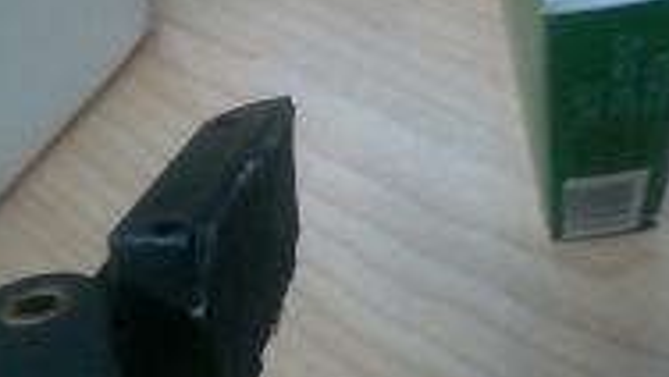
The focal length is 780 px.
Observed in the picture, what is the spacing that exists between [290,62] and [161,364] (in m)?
0.177

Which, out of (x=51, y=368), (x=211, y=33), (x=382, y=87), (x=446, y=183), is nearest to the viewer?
(x=51, y=368)

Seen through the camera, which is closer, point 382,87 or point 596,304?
point 596,304

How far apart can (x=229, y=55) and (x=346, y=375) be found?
0.111m

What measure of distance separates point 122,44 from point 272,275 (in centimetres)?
17.4

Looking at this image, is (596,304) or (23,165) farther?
(23,165)

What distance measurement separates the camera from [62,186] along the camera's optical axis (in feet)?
0.787

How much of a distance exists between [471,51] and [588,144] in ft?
0.277

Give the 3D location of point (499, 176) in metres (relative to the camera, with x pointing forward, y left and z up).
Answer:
(0.210, -0.046, 0.003)

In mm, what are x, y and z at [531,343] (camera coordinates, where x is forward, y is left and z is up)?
(187, -48, -37)

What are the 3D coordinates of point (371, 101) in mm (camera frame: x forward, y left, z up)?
(230, -12, 26)

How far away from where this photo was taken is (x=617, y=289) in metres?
0.188

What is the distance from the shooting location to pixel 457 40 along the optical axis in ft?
0.771

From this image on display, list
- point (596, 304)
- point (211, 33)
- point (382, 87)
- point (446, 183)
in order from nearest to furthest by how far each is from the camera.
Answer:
point (596, 304) → point (446, 183) → point (382, 87) → point (211, 33)

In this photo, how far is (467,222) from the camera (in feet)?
0.674

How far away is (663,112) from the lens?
14.6 centimetres

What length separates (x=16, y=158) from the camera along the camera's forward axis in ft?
0.770

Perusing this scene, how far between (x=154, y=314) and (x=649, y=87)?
10.3cm

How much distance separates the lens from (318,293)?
205 millimetres

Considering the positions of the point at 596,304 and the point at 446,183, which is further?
the point at 446,183

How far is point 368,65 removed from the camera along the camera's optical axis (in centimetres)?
23.7

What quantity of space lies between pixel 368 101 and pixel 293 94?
2.4 cm

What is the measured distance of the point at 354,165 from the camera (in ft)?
0.727
